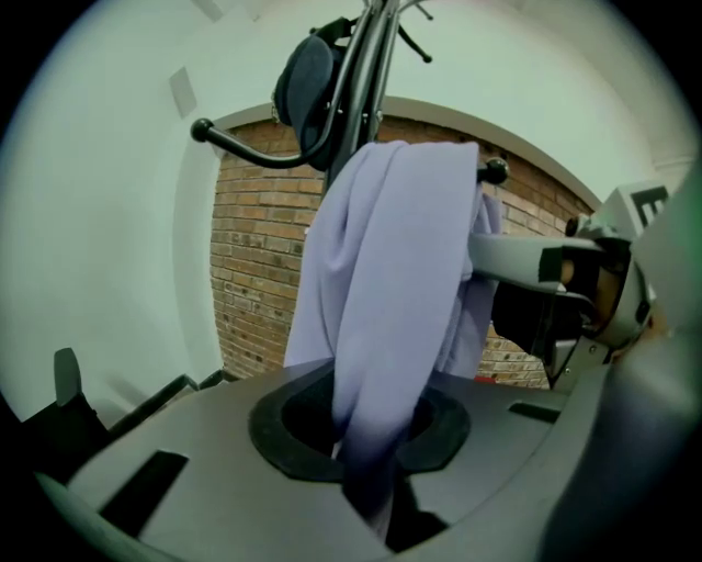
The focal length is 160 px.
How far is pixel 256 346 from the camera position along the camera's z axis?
2.379 ft

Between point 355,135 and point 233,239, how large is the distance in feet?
2.417

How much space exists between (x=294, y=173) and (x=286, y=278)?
40.5 centimetres

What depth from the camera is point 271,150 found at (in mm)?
536

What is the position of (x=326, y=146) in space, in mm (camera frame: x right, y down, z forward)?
(-25, -123, 128)

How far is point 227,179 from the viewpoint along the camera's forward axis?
1.915 ft

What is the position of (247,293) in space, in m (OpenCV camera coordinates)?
(-0.478, 0.066, 0.670)

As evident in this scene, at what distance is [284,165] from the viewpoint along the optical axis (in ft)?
0.401

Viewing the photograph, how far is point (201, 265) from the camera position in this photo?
0.632 meters

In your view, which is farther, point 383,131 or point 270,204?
point 270,204

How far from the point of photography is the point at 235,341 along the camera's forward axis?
2.445 feet

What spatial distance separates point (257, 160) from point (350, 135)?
0.088 metres

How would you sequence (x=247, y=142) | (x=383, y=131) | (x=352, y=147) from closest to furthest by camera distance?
(x=352, y=147)
(x=383, y=131)
(x=247, y=142)

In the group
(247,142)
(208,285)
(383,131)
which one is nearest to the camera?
(383,131)

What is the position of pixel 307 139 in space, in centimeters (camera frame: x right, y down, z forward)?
(-4.1, -12.7, 12.1)

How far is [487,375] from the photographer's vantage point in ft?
1.938

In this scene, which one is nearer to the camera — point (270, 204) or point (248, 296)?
point (270, 204)

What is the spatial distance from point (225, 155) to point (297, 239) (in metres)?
0.607

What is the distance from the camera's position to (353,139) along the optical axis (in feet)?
0.431

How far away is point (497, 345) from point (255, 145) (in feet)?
4.470

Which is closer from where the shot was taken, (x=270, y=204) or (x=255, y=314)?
(x=270, y=204)

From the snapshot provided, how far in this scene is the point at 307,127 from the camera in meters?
0.116

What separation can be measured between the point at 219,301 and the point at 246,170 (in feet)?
2.096
